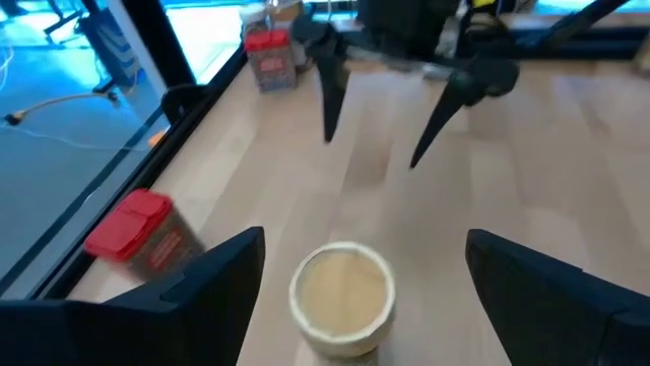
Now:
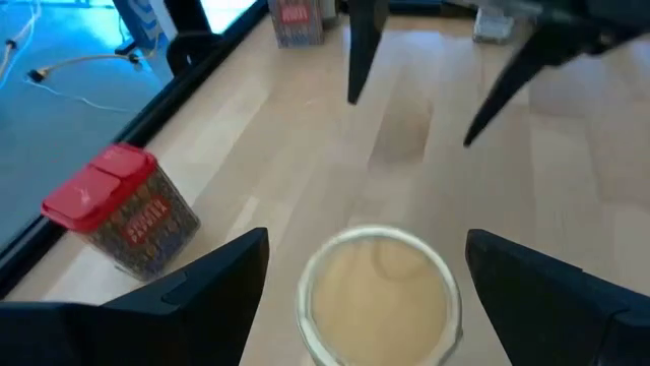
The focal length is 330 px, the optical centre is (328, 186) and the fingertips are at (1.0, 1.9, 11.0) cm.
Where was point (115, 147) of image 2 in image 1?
[138, 192]
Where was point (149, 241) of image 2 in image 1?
[168, 266]
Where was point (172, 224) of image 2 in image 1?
[184, 250]
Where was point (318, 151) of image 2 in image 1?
[300, 182]
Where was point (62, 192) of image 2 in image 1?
[101, 232]
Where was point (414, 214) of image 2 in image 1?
[383, 226]
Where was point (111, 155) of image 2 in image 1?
[137, 199]
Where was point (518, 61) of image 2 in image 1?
[438, 105]
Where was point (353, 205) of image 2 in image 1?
[333, 223]
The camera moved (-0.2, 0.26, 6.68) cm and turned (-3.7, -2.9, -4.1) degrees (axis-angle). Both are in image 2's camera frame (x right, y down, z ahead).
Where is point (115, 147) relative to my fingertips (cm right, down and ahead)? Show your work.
Same point in image 1: (138, 192)
Lens distortion: small
Without the rotation = (138, 192) rotated by (3.7, 2.9, 4.1) degrees = (160, 158)
Parallax in x = 160 - 115 = 45 px
Pixels from centre = 160 - 328 = -168 px
Depth = (focal length · move right - pixels from centre · move ahead) / parallax = (330 · (-0.2) - (-168) · 6.68) / 45 = (-66 - (-1122.24)) / 45 = 1056.24 / 45 = 23.5 cm
Right of the camera ≈ -15.3 cm
Down from the camera ≈ -2.8 cm
Offset = (right, down, depth) - fingertips = (-15.3, -2.8, 23.5) - (1.0, 1.9, 11.0) = (-16.3, -4.7, 12.5) cm
Between the fingers? no
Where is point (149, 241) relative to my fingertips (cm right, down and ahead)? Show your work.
Same point in image 1: (168, 266)
Lens distortion: small
Without the rotation = (168, 266) rotated by (3.7, 2.9, 4.1) degrees = (186, 232)
Parallax in x = 186 - 149 = 37 px
Pixels from centre = 186 - 328 = -142 px
Depth = (focal length · move right - pixels from centre · move ahead) / parallax = (330 · (-0.2) - (-142) · 6.68) / 37 = (-66 - (-948.56)) / 37 = 882.56 / 37 = 23.9 cm
Right of the camera = (x - centre x) · depth / focal length = (149 - 328) · 23.9 / 330 = -13.0 cm
Down from the camera = (y - centre y) · depth / focal length = (241 - 186) · 23.9 / 330 = 4.0 cm
Offset = (right, down, depth) - fingertips = (-13.0, 4.0, 23.9) - (1.0, 1.9, 11.0) = (-14.0, 2.1, 12.9) cm
Between the fingers? no
